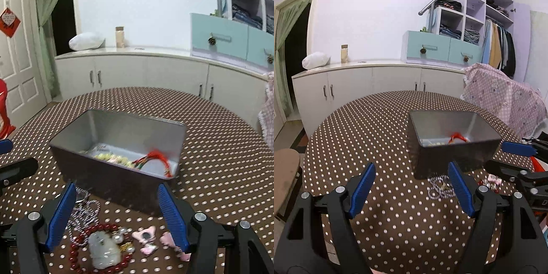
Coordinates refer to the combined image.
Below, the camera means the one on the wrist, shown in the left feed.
Across, is the metal box at pixel [117, 140] bigger than 5.3 cm? -> Yes
